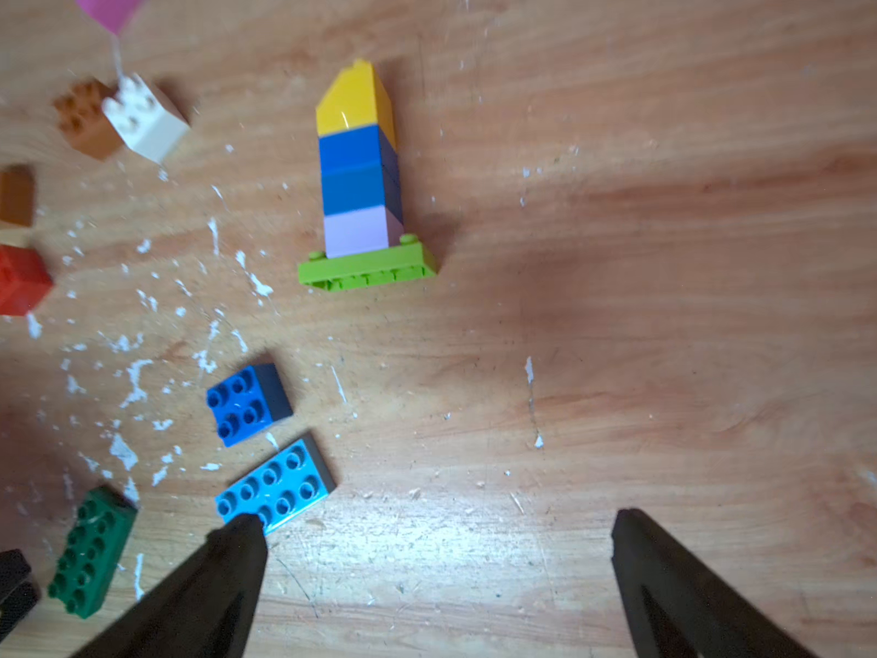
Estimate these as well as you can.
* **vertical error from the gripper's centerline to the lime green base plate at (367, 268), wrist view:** up by 3.0 cm
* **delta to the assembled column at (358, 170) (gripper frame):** left by 4.0 cm, up by 6.8 cm, forward by 12.9 cm
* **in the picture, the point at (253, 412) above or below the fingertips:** above
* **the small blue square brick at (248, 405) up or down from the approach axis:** down
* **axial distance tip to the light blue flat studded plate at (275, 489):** 7.8 cm
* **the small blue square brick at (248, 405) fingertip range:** 14.1 cm
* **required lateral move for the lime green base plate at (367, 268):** left
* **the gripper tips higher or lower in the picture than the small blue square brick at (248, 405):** lower
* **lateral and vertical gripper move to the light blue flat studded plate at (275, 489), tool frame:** left by 8.9 cm, down by 7.9 cm
